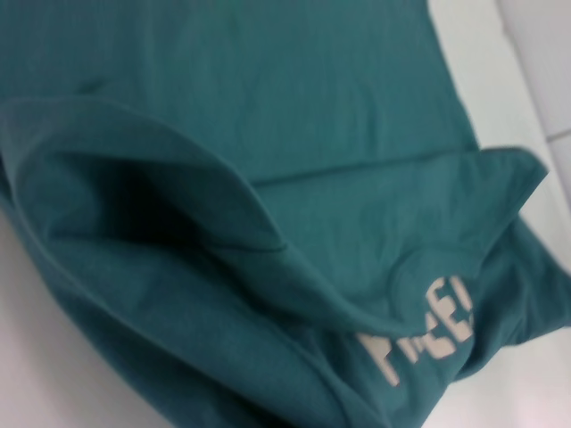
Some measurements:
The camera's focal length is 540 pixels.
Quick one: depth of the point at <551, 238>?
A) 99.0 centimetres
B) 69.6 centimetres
B
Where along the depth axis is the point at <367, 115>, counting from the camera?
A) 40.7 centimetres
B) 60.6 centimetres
A
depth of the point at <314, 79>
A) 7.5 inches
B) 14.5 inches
B
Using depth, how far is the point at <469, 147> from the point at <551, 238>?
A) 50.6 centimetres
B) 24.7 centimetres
B
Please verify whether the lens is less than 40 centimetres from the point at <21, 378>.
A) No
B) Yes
B
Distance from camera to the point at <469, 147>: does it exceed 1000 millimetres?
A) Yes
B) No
B
